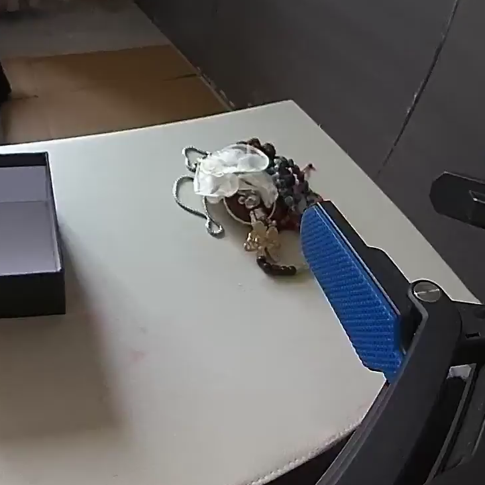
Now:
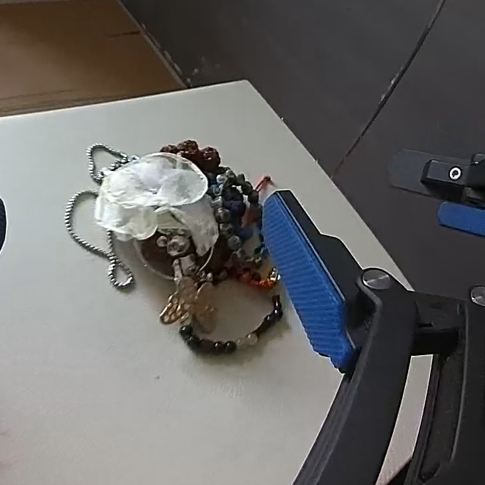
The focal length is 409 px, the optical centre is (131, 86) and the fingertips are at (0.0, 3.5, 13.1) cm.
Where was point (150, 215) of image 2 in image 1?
[234, 180]
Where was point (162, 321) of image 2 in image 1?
[245, 250]
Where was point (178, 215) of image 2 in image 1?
[250, 181]
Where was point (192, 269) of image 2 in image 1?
[263, 217]
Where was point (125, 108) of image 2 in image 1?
[198, 123]
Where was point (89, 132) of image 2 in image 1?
[180, 139]
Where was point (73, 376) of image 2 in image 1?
[187, 291]
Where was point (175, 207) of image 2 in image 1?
[248, 173]
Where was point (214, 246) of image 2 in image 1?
[276, 201]
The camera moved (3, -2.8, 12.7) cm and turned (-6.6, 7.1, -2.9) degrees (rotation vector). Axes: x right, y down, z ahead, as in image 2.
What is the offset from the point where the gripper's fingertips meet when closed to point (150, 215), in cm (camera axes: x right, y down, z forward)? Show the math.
Same point in image 1: (234, 180)
Lens distortion: small
With the camera's turn undone = (234, 180) rotated by (6.6, -7.1, 2.9) degrees = (176, 134)
Parallax in y = 134 - 215 = -81 px
Pixels from centre = 134 - 86 = 48 px
Depth = (focal length · move down - pixels from centre · move ahead) / parallax = (409 · (-2.8) - 48 · 12.7) / (-81) = (-1145.2 - 609.6) / (-81) = -1754.8 / (-81) = 21.7 cm
Right of the camera ≈ 1.0 cm
Down from the camera ≈ 7.1 cm
Offset = (right, down, depth) - fingertips = (1.0, 7.1, 21.7) - (0.0, 3.5, 13.1) = (1.0, 3.6, 8.6) cm
Between the fingers? no
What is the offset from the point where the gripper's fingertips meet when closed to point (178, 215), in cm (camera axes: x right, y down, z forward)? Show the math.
Same point in image 1: (250, 181)
Lens distortion: small
With the camera's turn undone = (250, 181) rotated by (6.6, -7.1, 2.9) degrees = (191, 135)
Parallax in y = 135 - 215 = -80 px
Pixels from centre = 135 - 86 = 49 px
Depth = (focal length · move down - pixels from centre · move ahead) / parallax = (409 · (-2.8) - 49 · 12.7) / (-80) = (-1145.2 - 622.3) / (-80) = -1767.5 / (-80) = 22.1 cm
Right of the camera ≈ 2.6 cm
Down from the camera ≈ 7.3 cm
Offset = (right, down, depth) - fingertips = (2.6, 7.3, 22.1) - (0.0, 3.5, 13.1) = (2.6, 3.8, 9.0) cm
Between the fingers? no
